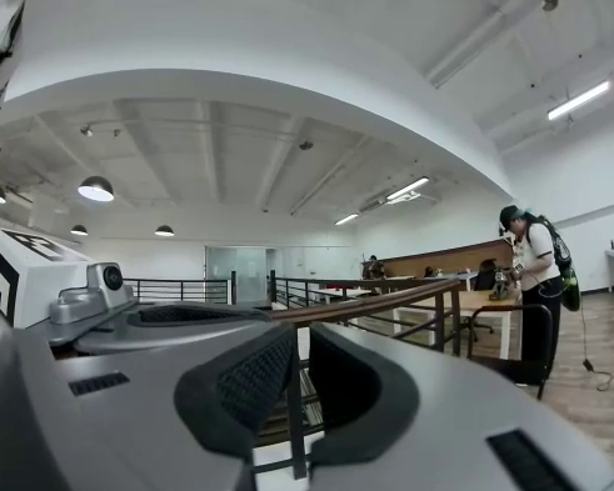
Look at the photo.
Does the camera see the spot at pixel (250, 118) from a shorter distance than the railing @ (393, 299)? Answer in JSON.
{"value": false}
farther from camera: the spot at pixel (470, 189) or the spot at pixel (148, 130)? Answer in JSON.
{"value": "spot at pixel (470, 189)"}
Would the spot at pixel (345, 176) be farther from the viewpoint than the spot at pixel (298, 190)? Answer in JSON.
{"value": false}
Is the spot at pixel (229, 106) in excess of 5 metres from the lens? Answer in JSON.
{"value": false}
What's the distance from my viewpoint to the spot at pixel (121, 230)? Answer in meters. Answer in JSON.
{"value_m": 4.74}
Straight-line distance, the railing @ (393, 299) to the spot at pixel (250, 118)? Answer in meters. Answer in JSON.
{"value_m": 3.30}
